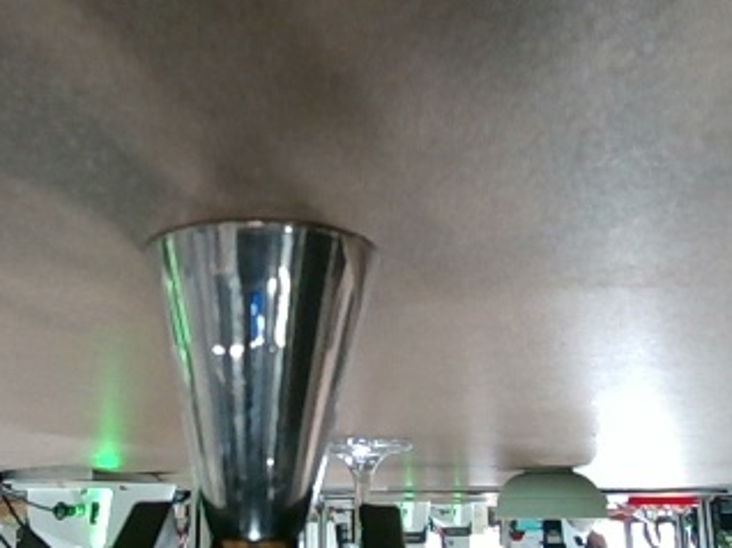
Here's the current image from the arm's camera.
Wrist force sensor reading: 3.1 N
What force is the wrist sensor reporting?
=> The wrist sensor is reporting a force of 3.1 N.
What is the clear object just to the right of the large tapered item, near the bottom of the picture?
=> A stemmed glass
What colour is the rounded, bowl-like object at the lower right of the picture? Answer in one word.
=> Green
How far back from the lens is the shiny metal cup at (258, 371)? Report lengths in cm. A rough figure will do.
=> 14 centimetres.
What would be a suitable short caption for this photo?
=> Upside-down view of a countertop
